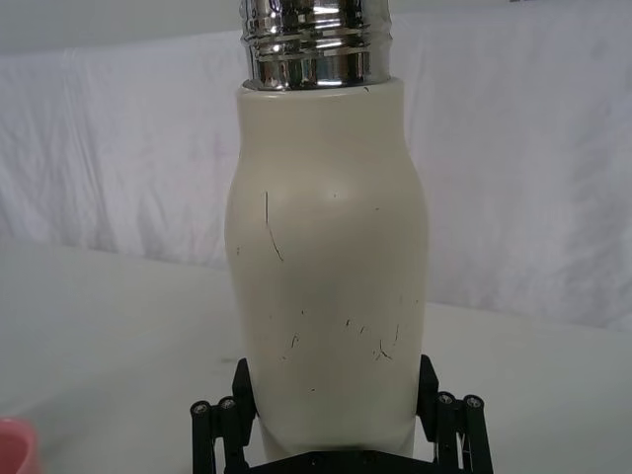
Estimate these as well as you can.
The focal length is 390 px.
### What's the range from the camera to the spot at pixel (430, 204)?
46.7 cm

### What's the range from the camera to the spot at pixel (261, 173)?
10.6 cm

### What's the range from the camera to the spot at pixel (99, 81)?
57.5 cm

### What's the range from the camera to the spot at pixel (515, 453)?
27.1 cm

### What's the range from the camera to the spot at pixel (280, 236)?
10.5 cm

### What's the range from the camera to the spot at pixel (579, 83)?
37.4 cm

